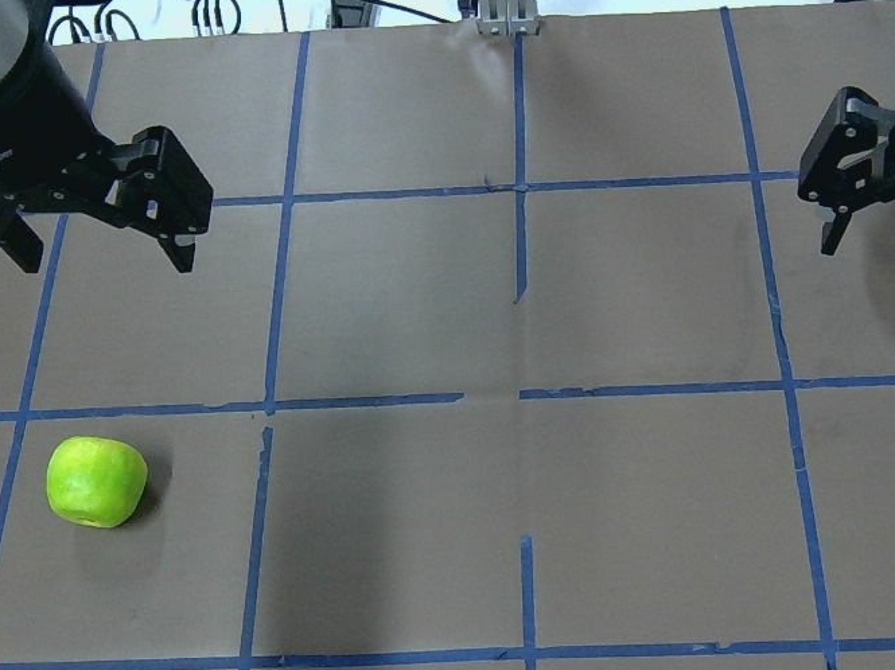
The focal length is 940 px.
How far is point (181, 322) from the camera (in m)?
0.94
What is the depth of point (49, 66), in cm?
41.7
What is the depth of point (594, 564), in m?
0.81
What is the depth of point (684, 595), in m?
0.80
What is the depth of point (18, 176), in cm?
43.1
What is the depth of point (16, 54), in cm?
39.8
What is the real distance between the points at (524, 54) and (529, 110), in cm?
7.1
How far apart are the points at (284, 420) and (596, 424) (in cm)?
29.4
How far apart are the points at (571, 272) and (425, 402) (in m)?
0.20
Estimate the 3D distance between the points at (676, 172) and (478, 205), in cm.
20.9
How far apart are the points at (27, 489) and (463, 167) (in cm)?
53.2
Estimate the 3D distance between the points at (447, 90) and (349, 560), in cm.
53.5
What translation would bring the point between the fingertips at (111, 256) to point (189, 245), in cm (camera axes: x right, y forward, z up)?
5.5, -2.5, 0.2
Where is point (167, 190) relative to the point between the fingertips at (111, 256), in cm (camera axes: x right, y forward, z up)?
6.3, -8.2, 2.0
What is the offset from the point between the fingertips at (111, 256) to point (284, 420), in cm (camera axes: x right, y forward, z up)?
2.6, 33.0, -10.1
